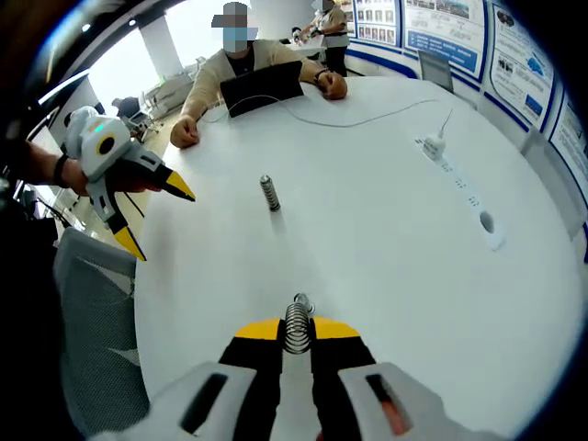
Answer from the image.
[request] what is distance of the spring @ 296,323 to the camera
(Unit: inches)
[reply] ~4.3 inches
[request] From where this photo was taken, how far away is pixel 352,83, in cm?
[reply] ~51.9 centimetres
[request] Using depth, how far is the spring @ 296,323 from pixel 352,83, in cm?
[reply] ~72.5 centimetres
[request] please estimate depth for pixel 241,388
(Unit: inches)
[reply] ~1.7 inches
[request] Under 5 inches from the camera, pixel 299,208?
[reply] no
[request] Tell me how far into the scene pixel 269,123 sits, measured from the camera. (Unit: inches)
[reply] ~15.8 inches
